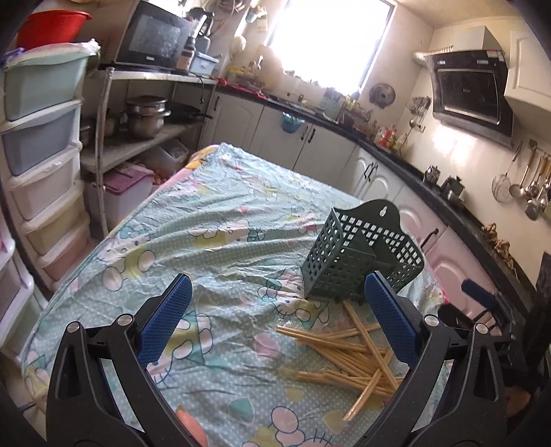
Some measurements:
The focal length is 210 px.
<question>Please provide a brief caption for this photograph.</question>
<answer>A robotic gripper faces a basket and a pile of wooden utensils in a kitchen.</answer>
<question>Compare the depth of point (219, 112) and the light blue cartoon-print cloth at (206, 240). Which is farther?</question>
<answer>Point (219, 112) is farther.</answer>
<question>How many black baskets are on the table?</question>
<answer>One basket</answer>
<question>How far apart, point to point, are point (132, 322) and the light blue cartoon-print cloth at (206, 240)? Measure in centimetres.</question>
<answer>The distance is about 26.7 cm.</answer>
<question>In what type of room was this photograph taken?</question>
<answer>A kitchen</answer>
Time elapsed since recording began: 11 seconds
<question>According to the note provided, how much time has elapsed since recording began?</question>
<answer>The elapsed time since recording began is 11 seconds.</answer>
